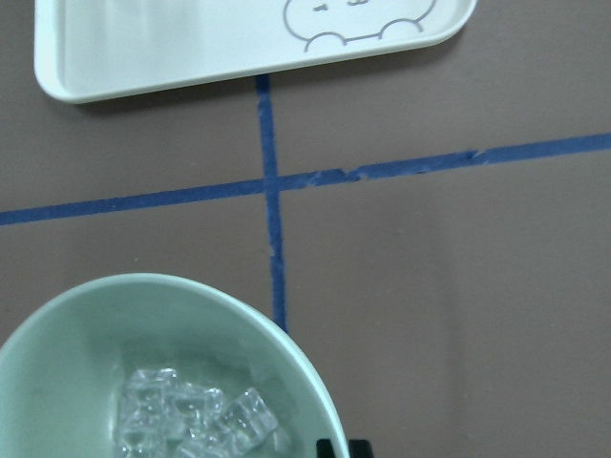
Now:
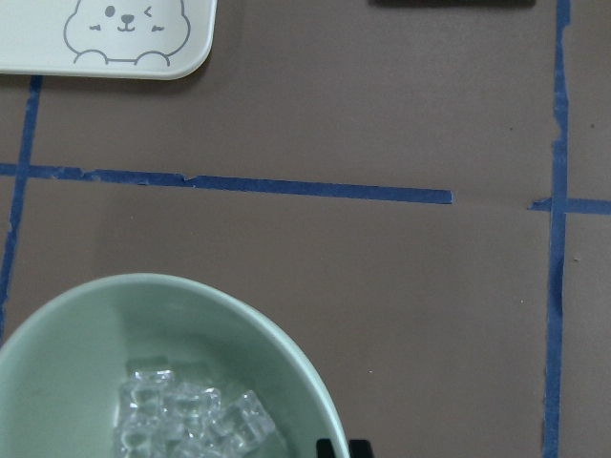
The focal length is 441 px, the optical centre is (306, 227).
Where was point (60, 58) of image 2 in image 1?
[288, 50]
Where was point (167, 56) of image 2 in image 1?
[417, 21]
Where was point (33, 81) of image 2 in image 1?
[259, 83]
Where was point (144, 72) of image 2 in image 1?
[395, 44]
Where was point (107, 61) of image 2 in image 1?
[345, 42]
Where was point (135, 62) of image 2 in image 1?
[379, 36]
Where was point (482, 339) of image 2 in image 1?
out of view
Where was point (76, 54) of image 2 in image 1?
[306, 42]
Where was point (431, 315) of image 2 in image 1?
out of view
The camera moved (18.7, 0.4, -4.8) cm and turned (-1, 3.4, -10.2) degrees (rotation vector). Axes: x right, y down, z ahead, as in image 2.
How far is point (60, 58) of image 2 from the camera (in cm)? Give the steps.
Same point in image 1: (288, 50)
Lens distortion: small
Without the rotation = (288, 50) rotated by (1, -3.4, 10.2) degrees = (294, 38)
Parallax in x = 294 - 60 = 234 px
Pixels from centre = 294 - 306 = -12 px
Depth = (focal length * move right - pixels from centre * move ahead) / parallax = (441 * 18.7 - (-12) * (-4.8)) / 234 = (8246.7 - 57.6) / 234 = 8189.1 / 234 = 35.0 cm
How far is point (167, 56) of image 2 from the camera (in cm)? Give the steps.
Same point in image 1: (417, 21)
Lens distortion: small
Without the rotation = (417, 21) rotated by (1, -3.4, 10.2) degrees = (425, 35)
Parallax in x = 425 - 167 = 258 px
Pixels from centre = 425 - 306 = 119 px
Depth = (focal length * move right - pixels from centre * move ahead) / parallax = (441 * 18.7 - 119 * (-4.8)) / 258 = (8246.7 - (-571.2)) / 258 = 8817.9 / 258 = 34.2 cm
